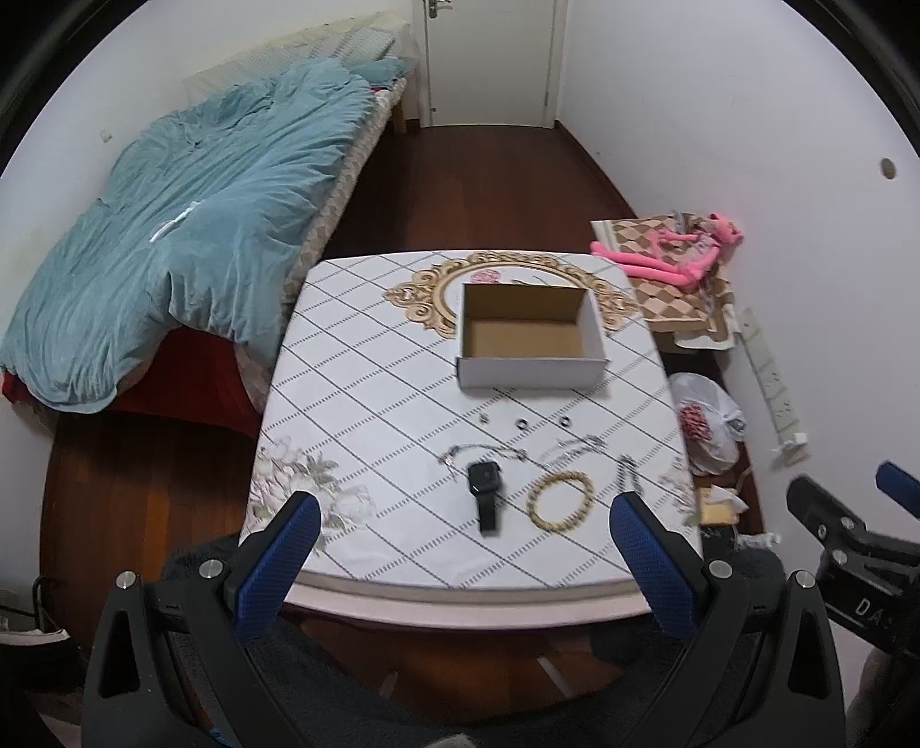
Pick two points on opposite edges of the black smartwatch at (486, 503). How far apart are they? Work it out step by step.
Actual span ≈ 7.5 cm
Opposite edges: (482, 461), (489, 532)
Apparent span = √((489 − 482)² + (532 − 461)²) = 71 px
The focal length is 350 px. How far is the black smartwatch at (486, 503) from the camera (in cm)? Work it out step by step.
Depth = focal length × actual span / apparent span = 350 × 7.5 / 71 = 37.0 cm
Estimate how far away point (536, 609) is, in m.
0.320
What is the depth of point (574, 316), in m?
0.490
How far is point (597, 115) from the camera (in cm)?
134.2
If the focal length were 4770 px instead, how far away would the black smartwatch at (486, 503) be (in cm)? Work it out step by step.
Depth = focal length × actual span / apparent span = 4770 × 7.5 / 71 = 503.9 cm
